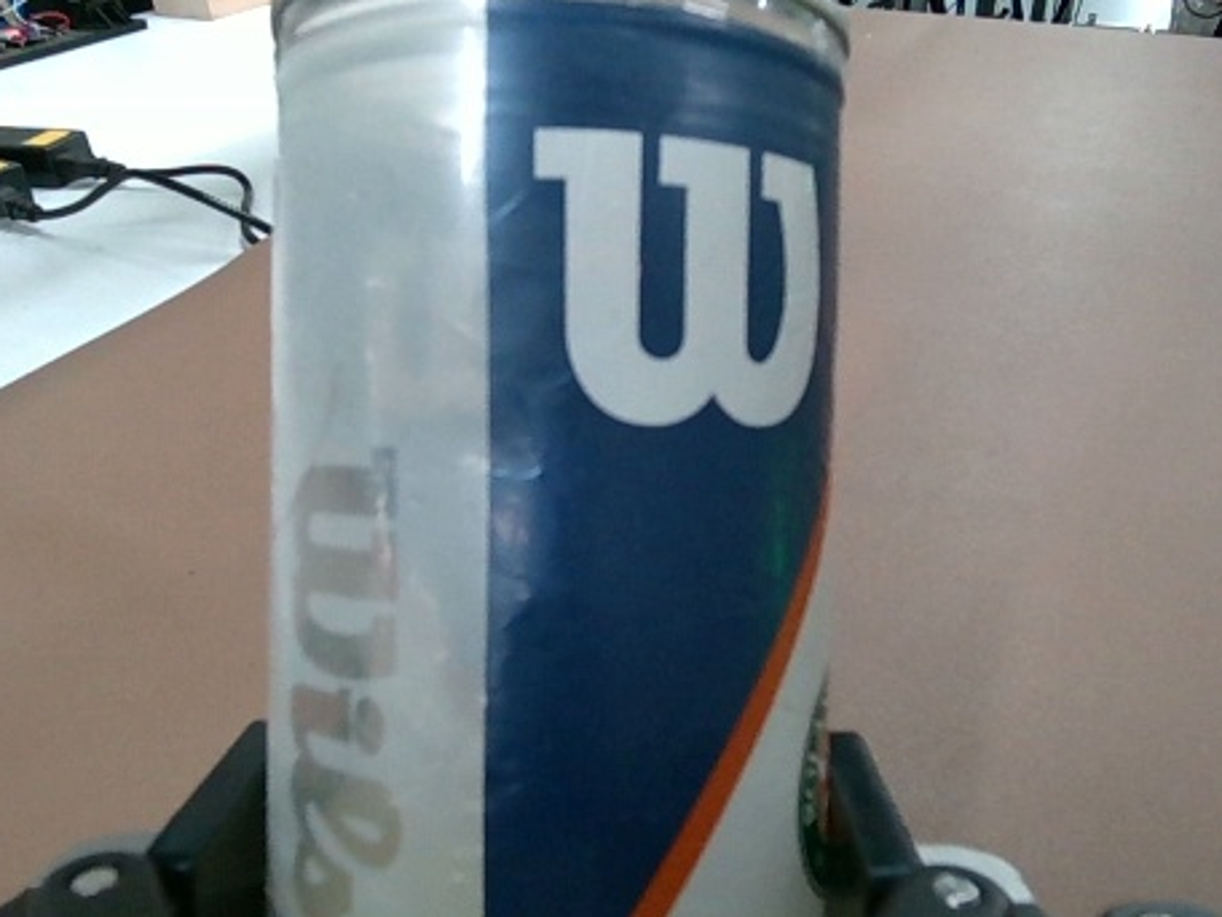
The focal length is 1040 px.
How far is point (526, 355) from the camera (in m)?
0.102
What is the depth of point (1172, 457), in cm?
42.2
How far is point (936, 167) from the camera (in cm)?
71.7
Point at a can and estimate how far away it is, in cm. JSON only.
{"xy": [556, 229], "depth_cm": 10.2}
